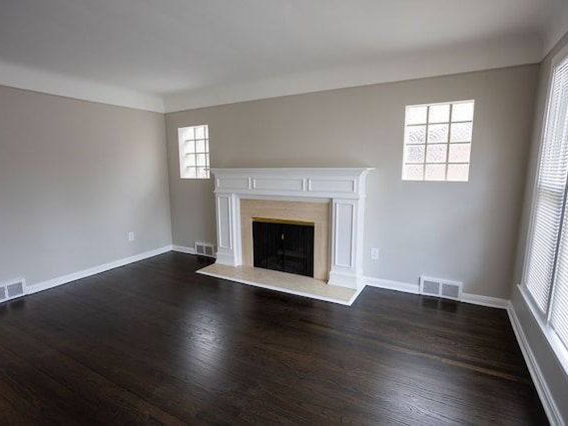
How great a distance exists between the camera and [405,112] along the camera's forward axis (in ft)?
10.4

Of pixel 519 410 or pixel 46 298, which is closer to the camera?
pixel 519 410

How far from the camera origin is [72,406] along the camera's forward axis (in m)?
1.80

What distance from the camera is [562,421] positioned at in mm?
1555

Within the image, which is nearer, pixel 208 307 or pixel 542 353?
pixel 542 353

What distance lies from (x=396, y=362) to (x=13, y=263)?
4.05m

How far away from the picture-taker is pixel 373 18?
228cm

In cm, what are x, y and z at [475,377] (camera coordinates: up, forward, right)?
(-113, 204, 132)

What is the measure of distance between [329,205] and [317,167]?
1.69 feet

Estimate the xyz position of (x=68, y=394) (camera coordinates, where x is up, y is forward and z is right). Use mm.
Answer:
(-1176, 1892, -1397)

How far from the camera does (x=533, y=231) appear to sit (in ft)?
8.03

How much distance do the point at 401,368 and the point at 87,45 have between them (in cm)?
380

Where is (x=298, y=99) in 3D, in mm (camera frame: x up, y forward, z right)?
(1435, 3717, 186)

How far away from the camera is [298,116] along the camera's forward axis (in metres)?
3.74

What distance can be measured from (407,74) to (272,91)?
1.65 m

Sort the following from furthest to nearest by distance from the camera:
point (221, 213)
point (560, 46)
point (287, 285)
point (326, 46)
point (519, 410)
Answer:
point (221, 213)
point (287, 285)
point (326, 46)
point (560, 46)
point (519, 410)

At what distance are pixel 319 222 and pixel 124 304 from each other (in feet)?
7.81

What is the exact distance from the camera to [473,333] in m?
2.56

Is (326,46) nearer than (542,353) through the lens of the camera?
No

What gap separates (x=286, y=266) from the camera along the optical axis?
400 cm

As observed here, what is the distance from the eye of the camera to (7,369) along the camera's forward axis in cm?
213

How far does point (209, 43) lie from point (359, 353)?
117 inches

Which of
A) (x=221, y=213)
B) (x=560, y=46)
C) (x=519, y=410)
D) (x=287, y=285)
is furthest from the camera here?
(x=221, y=213)
